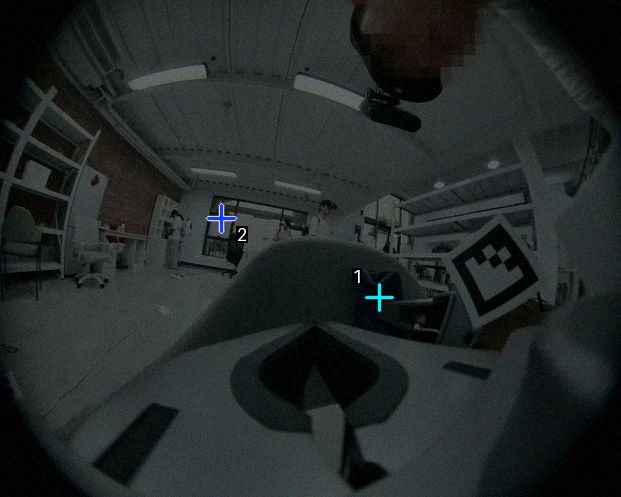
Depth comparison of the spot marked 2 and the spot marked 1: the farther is the spot marked 2.
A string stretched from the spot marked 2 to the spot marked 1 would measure 5.3 m.
